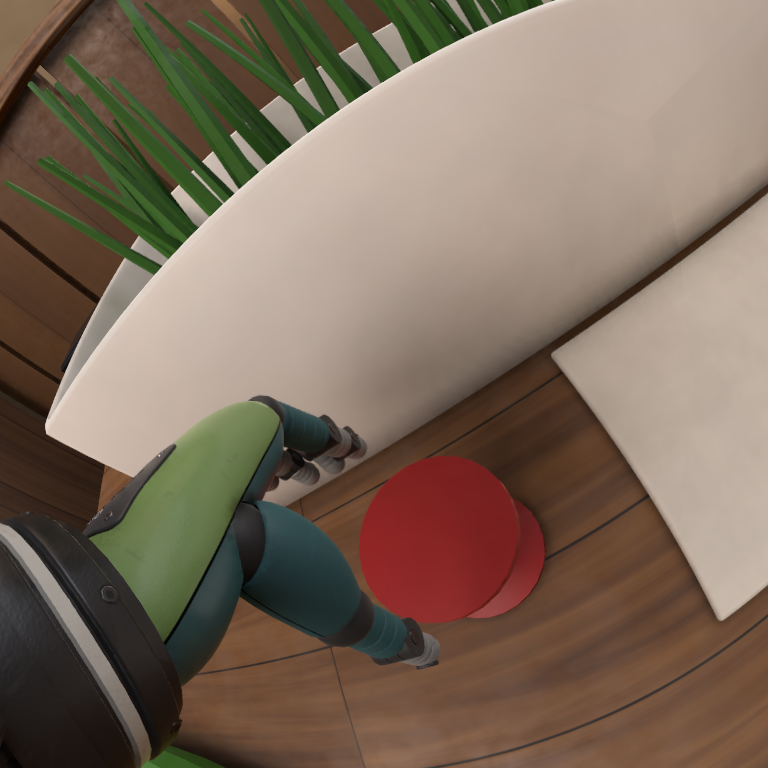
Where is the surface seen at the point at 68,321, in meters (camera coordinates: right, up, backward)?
(-1.493, 0.296, -1.402)

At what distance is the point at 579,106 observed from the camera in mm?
178

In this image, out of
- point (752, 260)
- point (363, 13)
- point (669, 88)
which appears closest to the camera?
point (669, 88)

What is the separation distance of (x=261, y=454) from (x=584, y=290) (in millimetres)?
293

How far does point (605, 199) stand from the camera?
0.761 feet

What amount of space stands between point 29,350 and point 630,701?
2.37 metres

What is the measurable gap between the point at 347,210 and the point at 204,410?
0.18 m

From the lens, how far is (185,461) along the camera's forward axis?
0.09 metres

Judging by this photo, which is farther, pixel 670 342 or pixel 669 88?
pixel 670 342

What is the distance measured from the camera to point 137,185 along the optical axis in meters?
0.25

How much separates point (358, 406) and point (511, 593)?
7.45 inches

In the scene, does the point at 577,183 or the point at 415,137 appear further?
the point at 577,183

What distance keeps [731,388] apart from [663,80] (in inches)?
9.18

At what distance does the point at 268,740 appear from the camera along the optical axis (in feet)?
0.86

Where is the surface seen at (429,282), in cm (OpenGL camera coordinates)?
(3.0, 6.7, -25.0)

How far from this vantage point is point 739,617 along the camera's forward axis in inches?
5.67

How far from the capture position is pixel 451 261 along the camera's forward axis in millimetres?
243

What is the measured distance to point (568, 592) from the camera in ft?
0.74

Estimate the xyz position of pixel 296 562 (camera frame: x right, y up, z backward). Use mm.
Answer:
(-22, -45, -89)

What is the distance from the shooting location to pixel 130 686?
0.131 feet

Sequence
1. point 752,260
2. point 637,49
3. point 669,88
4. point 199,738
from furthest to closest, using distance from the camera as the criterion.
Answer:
point 199,738 → point 752,260 → point 669,88 → point 637,49

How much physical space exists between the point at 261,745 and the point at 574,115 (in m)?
0.60

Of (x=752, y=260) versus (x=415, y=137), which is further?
(x=752, y=260)
